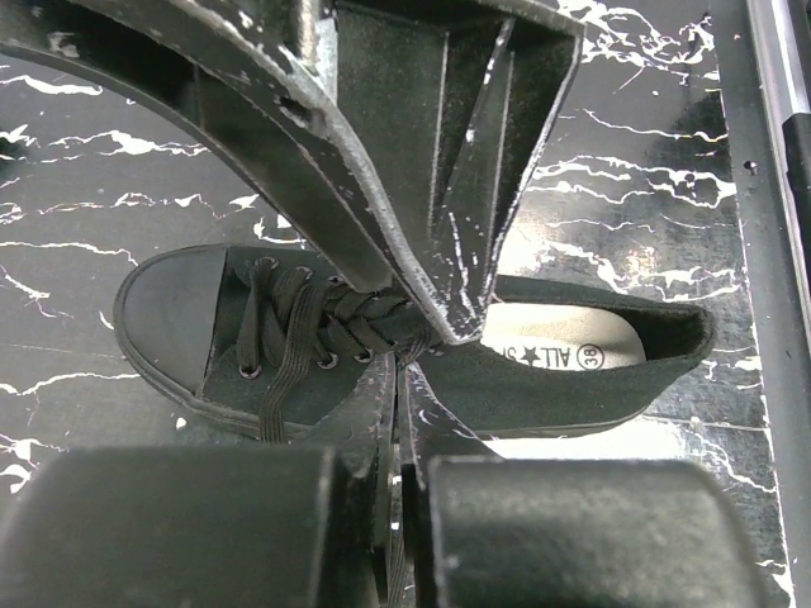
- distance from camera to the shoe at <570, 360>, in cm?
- 23 cm
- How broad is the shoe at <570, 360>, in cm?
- 9 cm
